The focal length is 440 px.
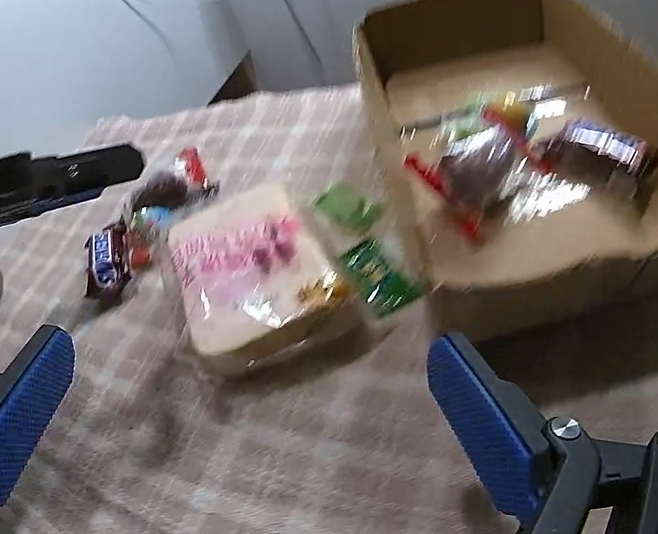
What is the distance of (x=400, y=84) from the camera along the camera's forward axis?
0.318m

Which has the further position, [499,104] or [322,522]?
[499,104]

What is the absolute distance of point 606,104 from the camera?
0.237m

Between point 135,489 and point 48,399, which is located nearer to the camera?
point 48,399

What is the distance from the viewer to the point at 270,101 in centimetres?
36.9

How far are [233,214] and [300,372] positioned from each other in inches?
3.83

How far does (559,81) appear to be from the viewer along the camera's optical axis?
26.7 cm

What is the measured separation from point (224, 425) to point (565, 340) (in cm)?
16.3

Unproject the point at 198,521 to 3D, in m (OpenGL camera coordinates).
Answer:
(-0.053, -0.119, -0.170)

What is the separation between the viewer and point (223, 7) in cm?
68.0

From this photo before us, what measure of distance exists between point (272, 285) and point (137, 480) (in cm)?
12.2

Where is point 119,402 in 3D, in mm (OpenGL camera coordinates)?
(-114, -81, -220)

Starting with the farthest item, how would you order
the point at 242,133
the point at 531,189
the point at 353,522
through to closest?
1. the point at 242,133
2. the point at 531,189
3. the point at 353,522

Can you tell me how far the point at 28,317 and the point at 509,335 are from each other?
1.090 ft

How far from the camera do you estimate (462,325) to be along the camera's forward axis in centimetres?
16.4

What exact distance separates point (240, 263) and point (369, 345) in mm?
76

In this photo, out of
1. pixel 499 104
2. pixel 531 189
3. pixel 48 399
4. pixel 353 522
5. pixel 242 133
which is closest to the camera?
pixel 48 399

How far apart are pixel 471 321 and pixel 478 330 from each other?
0.033ft

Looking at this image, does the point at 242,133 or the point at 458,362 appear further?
the point at 242,133

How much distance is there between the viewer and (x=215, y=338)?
0.195m

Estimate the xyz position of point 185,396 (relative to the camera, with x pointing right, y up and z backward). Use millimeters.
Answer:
(-72, -69, -213)

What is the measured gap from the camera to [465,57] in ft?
1.035

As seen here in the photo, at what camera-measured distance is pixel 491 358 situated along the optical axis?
0.184 meters
